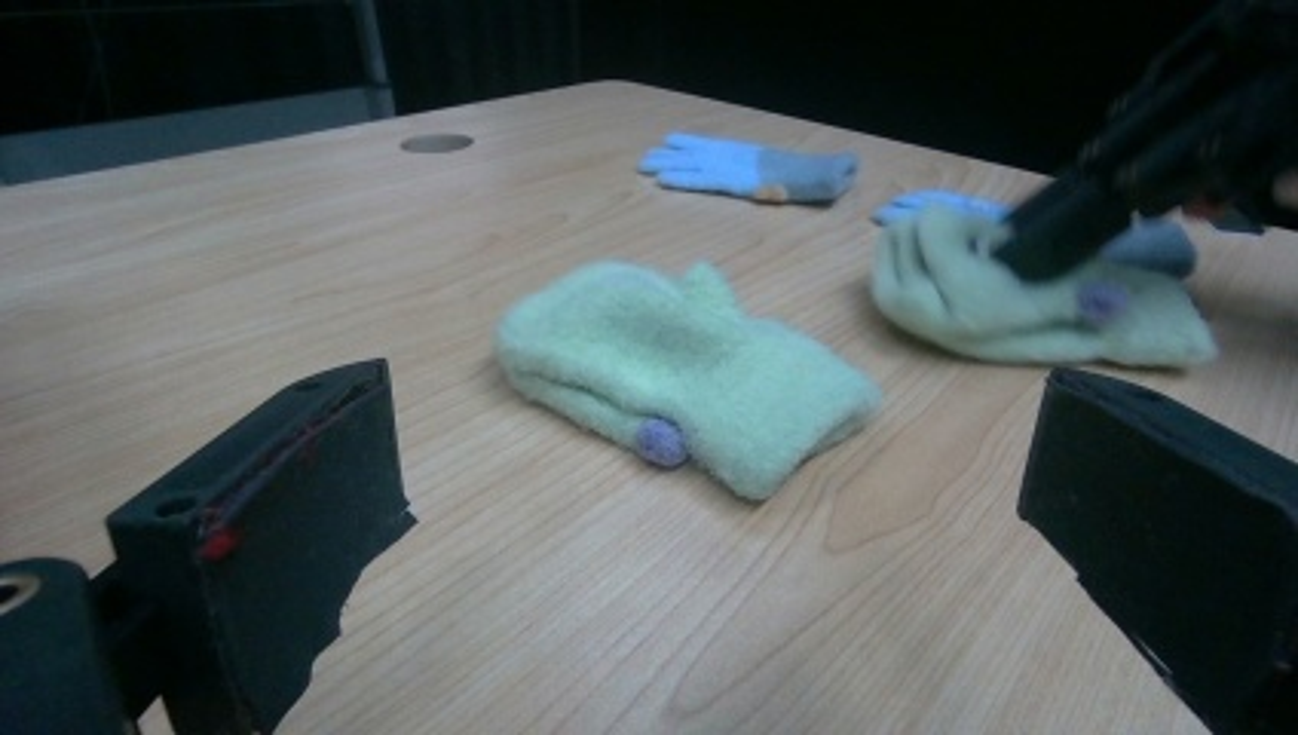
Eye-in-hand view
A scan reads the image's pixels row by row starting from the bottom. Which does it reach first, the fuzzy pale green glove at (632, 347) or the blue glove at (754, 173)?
The fuzzy pale green glove
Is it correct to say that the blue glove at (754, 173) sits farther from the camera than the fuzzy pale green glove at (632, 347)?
Yes
